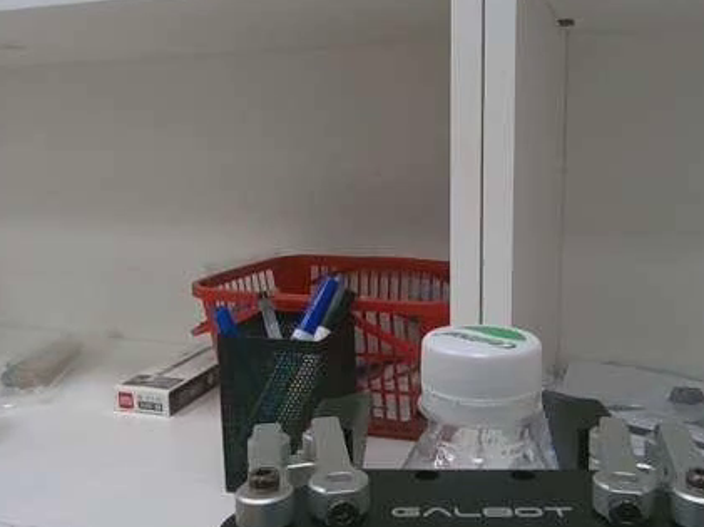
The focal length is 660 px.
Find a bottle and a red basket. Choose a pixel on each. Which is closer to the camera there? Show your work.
Bottle: pixel (479, 400), depth ≈ 16.8 cm
Red basket: pixel (352, 305), depth ≈ 45.4 cm
Comparison: 16.8 < 45.4
Answer: bottle
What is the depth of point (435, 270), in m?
0.64
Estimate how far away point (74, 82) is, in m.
0.76
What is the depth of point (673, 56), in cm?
55.4
